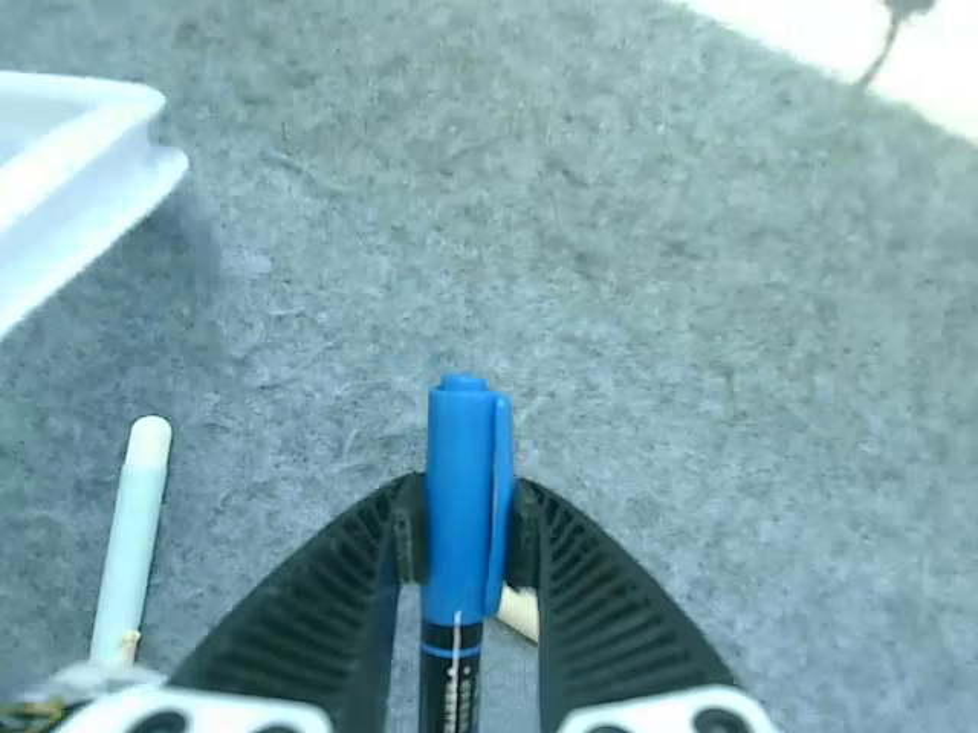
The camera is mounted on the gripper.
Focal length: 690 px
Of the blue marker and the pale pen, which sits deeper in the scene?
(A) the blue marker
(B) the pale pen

B

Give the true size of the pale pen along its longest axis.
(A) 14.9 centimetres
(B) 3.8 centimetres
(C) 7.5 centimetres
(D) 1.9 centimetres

C

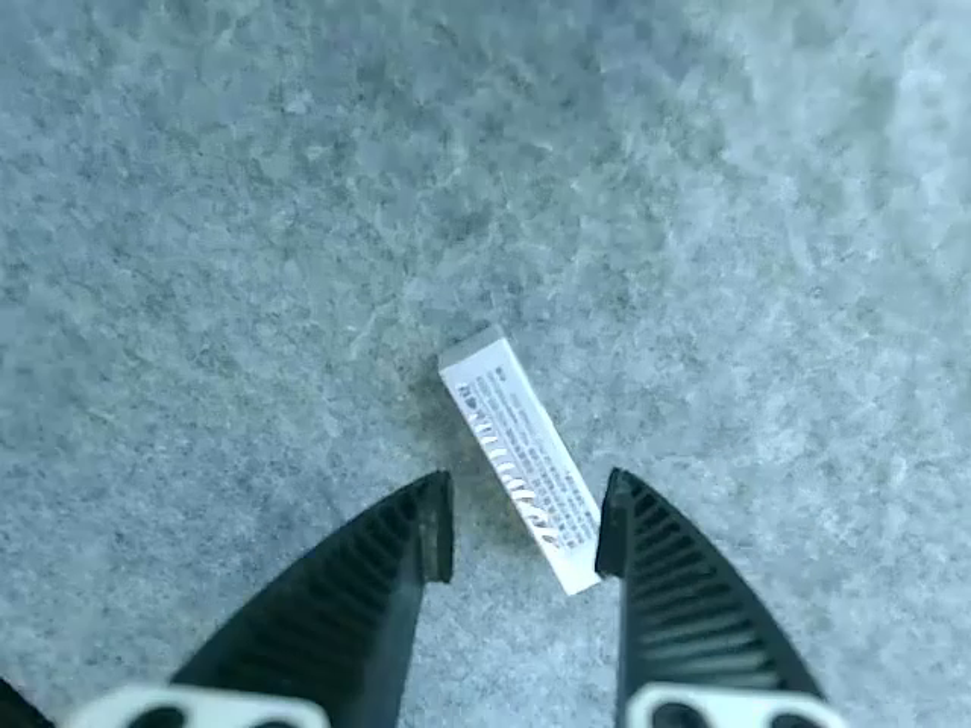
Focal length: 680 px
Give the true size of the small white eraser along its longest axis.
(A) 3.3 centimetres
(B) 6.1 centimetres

B

